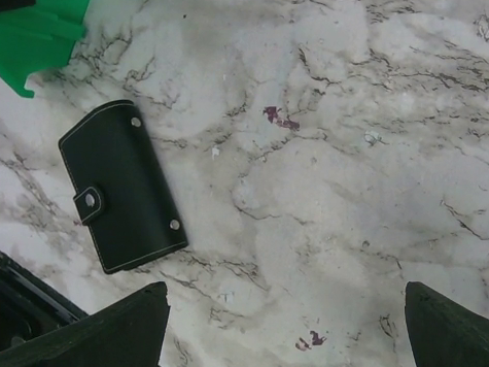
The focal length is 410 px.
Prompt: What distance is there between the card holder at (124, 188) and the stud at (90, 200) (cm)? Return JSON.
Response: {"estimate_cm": 3.0}

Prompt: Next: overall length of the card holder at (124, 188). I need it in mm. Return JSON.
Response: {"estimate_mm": 105}

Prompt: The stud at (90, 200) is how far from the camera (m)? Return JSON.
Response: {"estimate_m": 0.277}

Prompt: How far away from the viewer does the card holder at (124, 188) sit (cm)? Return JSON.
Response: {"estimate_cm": 26.7}

